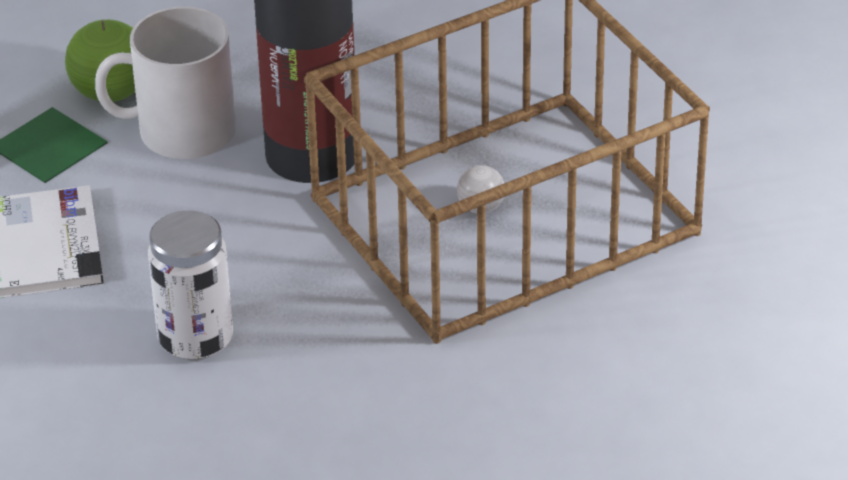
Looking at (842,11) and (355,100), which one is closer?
(355,100)

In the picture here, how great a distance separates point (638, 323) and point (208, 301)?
14.84 inches

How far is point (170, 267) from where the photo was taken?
2277 millimetres

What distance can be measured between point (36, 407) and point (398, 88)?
44.6 centimetres

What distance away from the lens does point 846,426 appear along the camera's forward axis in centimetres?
227.3

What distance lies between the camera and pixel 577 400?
2301 millimetres

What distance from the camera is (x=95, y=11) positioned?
272.8 cm

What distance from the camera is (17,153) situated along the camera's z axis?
2.56 meters

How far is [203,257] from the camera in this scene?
2.27 metres

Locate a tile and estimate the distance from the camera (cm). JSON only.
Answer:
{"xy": [49, 144], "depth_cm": 256.6}

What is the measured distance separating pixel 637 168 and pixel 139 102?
468 mm

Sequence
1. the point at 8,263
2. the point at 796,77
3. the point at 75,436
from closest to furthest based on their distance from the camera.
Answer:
1. the point at 75,436
2. the point at 8,263
3. the point at 796,77

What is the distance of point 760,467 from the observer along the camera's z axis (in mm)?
2239

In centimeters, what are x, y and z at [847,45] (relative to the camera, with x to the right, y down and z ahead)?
(41.6, -19.1, 266.5)

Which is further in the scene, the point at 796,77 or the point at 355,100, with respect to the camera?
the point at 796,77

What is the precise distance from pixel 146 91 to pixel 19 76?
0.642ft

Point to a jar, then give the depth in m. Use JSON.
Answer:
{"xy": [190, 284], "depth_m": 2.282}

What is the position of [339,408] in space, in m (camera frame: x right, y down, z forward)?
(-0.072, 0.143, 2.299)

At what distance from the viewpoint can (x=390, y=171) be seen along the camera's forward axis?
2305 mm
